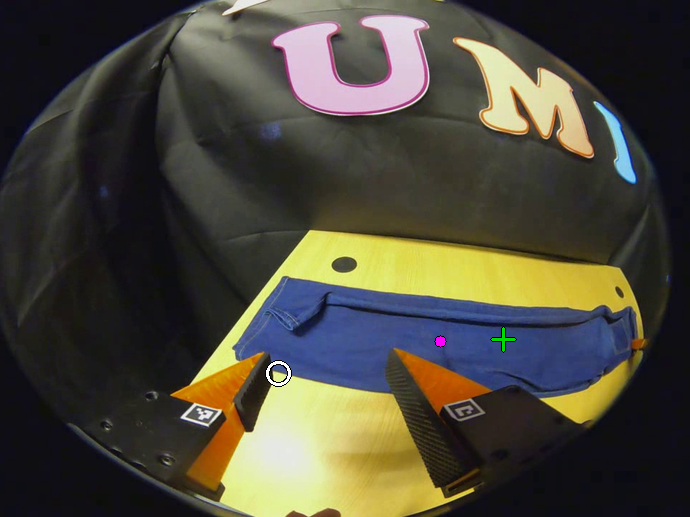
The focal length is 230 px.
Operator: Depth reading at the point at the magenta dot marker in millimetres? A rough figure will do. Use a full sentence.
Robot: The point at the magenta dot marker lies at roughly 332 millimeters from the camera.
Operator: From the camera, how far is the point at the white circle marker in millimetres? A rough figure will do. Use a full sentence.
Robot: In this image, the depth of the point at the white circle marker is roughly 313 millimeters.
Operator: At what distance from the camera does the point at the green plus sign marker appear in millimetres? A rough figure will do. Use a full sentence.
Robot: As far as I can tell, the point at the green plus sign marker is 309 millimeters from the camera.
